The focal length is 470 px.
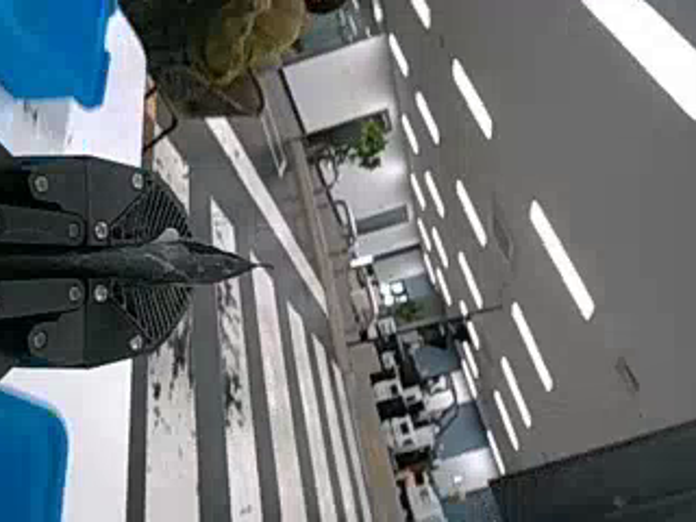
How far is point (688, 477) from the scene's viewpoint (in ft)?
4.155

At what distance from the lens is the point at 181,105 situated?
1974 mm

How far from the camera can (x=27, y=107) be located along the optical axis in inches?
18.69

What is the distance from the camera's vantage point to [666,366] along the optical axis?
10.762 ft

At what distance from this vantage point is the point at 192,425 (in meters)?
2.169

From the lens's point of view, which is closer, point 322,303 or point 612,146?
point 612,146

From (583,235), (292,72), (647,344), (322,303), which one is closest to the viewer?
(647,344)

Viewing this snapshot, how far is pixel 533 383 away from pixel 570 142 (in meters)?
3.990

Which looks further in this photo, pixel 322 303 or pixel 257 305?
pixel 322 303

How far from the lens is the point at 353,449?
5907 millimetres

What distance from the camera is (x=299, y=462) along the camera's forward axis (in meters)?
3.562

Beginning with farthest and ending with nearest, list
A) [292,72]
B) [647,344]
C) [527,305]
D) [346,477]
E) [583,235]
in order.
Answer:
[292,72] > [527,305] > [346,477] > [583,235] > [647,344]

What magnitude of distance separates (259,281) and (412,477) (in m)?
6.464

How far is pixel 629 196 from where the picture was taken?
3122mm

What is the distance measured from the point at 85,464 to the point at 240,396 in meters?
2.546

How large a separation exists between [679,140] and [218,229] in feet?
9.365

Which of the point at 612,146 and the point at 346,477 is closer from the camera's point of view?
the point at 612,146

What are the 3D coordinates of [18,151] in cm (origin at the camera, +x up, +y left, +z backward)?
(10.5, 31.6, -44.4)

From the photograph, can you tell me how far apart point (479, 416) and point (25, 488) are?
1111.3 centimetres

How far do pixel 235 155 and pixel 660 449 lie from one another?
13.242 feet

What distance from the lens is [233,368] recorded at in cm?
286.7

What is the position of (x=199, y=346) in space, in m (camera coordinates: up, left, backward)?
(-0.454, 0.786, -2.480)

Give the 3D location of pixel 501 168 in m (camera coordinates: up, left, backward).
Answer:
(1.061, -1.754, -5.419)
